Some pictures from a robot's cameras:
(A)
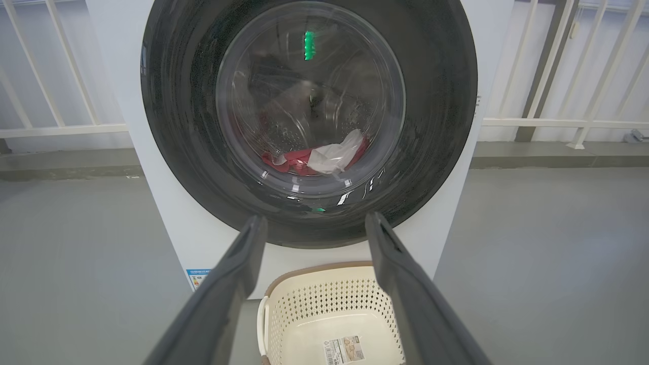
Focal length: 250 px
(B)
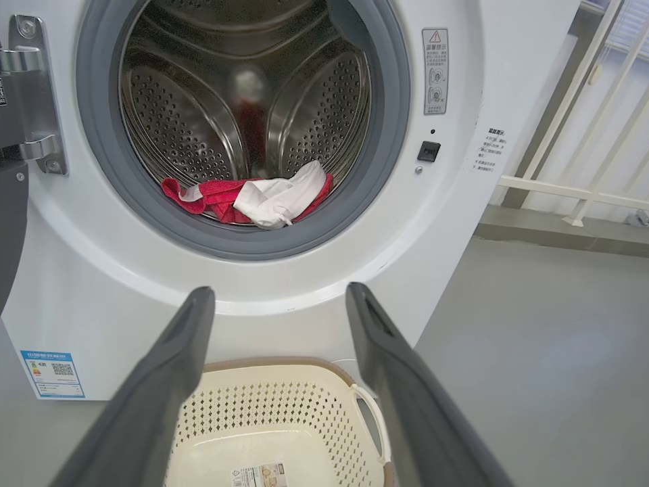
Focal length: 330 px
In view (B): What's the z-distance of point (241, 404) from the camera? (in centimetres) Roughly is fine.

49 cm

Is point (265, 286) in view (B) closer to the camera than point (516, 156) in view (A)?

yes

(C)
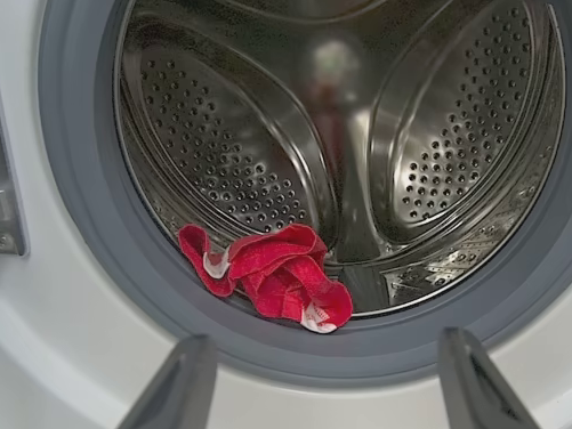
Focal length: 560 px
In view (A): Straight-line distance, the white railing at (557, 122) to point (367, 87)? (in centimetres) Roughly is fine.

141 cm

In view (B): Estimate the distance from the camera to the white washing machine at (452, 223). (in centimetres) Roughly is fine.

42 cm

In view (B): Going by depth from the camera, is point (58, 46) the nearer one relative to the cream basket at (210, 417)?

yes

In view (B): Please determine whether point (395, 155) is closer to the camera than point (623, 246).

yes

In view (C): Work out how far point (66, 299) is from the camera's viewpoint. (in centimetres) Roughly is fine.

35 cm

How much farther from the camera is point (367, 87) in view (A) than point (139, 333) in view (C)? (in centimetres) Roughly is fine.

6 cm

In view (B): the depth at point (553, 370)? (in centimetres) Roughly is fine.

80 cm

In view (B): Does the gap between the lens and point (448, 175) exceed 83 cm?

no

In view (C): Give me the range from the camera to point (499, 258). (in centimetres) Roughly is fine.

36 cm

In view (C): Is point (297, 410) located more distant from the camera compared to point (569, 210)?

yes

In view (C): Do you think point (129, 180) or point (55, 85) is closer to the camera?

point (55, 85)

